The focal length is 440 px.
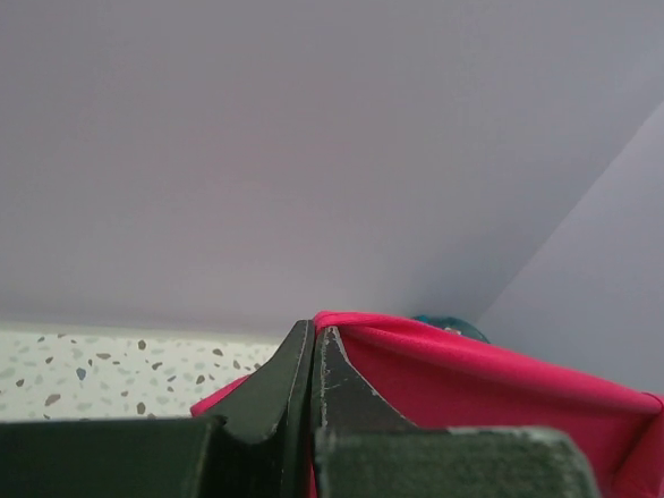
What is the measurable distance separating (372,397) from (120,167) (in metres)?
0.588

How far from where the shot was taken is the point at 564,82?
0.709m

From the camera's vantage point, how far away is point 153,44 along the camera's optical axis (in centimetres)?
50.4

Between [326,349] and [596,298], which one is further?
[596,298]

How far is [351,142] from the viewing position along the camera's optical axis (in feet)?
2.176

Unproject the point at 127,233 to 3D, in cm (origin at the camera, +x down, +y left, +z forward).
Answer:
(-2.3, 29.8, 64.7)

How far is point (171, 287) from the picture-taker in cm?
73.7

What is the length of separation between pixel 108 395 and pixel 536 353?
33.08 inches

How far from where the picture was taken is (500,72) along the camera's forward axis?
2.169 ft

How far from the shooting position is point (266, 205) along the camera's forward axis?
2.264ft

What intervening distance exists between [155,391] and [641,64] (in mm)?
960

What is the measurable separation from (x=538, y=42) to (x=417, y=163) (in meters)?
0.248

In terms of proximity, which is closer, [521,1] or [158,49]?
[158,49]

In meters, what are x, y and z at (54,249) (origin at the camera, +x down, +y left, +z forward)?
(0.000, 0.393, 0.628)

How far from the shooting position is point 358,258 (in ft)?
2.715

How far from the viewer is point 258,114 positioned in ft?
1.946

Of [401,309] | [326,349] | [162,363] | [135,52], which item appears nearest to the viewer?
[326,349]

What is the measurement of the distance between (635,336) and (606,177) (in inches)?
12.59

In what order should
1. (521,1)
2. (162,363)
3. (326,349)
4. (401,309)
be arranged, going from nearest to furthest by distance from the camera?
(326,349), (521,1), (162,363), (401,309)

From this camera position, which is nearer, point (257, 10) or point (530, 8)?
point (257, 10)

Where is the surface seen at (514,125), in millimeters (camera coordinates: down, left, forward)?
(-207, -308, 736)

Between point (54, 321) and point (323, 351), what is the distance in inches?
28.84

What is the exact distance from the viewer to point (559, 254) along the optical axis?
94.9cm
